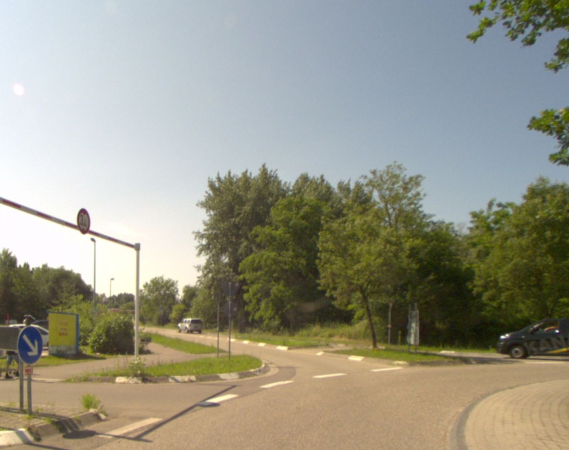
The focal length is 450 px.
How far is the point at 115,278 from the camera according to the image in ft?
144

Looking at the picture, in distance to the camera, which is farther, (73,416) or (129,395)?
(129,395)

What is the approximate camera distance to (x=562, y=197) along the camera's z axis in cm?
2638

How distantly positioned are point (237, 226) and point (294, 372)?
1773 inches

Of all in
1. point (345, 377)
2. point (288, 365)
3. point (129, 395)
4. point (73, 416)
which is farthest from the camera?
point (288, 365)

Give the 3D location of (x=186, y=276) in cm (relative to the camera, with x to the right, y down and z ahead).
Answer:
(-1323, 656, 5908)

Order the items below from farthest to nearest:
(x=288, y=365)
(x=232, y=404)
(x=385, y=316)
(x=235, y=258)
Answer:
(x=235, y=258)
(x=385, y=316)
(x=288, y=365)
(x=232, y=404)

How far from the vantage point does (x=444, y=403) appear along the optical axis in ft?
31.6

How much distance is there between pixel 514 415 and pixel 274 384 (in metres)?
6.04

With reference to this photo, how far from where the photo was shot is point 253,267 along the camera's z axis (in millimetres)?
49014

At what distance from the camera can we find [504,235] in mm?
28131

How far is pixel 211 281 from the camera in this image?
54.2 meters

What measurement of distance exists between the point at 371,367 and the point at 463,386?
5299 millimetres

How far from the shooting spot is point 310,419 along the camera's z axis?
7611 mm

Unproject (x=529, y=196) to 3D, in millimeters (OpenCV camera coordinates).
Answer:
(12235, -1086, 27787)

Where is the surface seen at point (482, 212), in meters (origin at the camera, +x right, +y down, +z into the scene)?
(12.17, -0.38, 33.38)

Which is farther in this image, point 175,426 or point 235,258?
point 235,258

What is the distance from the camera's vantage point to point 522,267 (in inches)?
1000

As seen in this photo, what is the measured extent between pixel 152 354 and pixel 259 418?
1791 centimetres

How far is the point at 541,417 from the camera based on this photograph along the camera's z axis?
26.0 feet

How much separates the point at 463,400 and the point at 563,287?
17158 mm

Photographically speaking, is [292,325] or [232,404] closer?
[232,404]

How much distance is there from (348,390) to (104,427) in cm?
666
